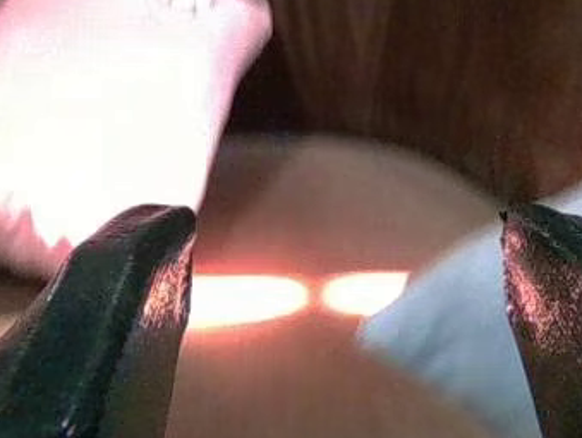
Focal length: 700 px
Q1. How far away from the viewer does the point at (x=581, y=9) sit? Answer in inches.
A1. approximately 21.3 in

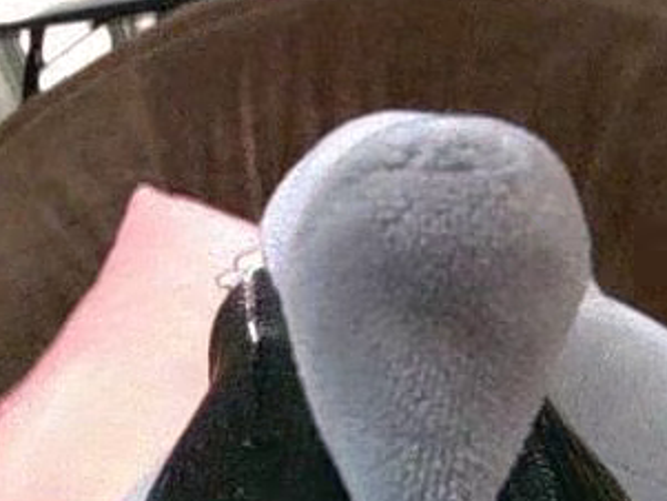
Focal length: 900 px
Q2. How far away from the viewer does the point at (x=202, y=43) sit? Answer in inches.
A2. approximately 32.8 in

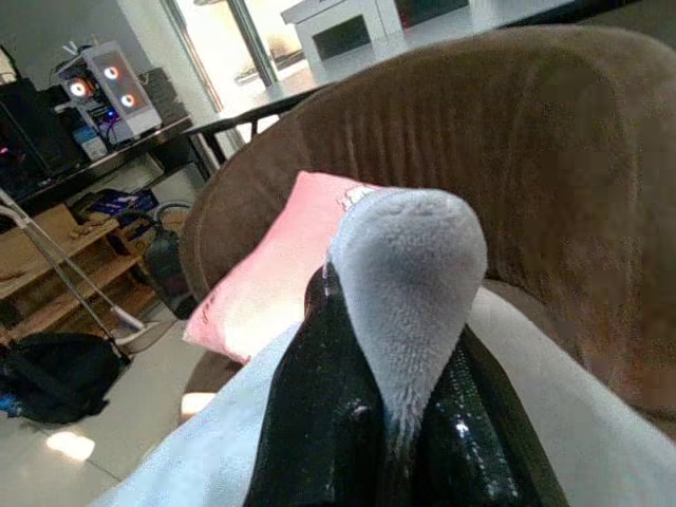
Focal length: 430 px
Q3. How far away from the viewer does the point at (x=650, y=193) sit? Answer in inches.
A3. approximately 15.2 in

